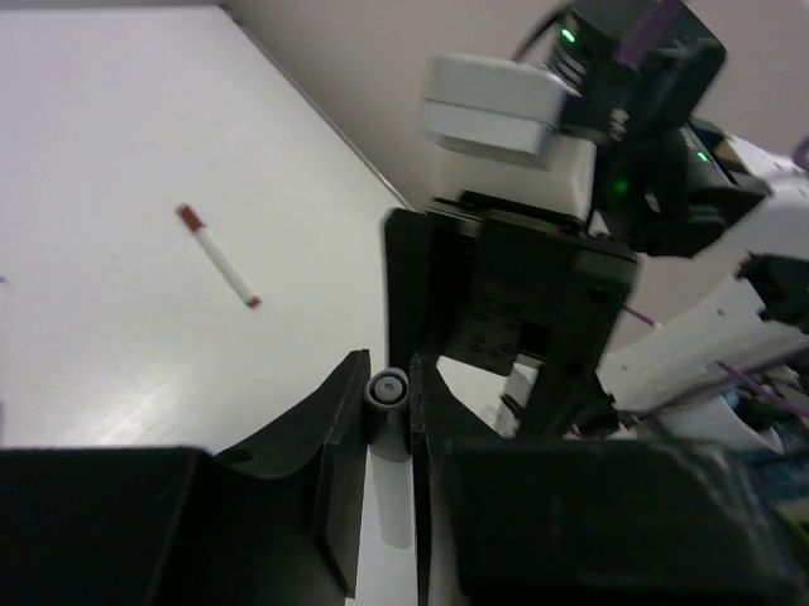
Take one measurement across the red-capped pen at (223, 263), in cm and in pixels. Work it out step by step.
True size: about 12.6 cm
Opposite edges: (180, 205), (256, 307)
Apparent size = sqrt((256 - 180)^2 + (307 - 205)^2) = 127 px
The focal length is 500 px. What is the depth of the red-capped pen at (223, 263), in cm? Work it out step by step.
Distance = focal length * true size / apparent size = 500 * 12.6 / 127 = 49.6 cm
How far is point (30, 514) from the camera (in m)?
0.031
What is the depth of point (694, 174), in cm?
23.3
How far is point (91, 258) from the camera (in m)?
0.402
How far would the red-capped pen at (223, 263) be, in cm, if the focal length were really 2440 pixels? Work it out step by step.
Distance = focal length * true size / apparent size = 2440 * 12.6 / 127 = 242.1 cm
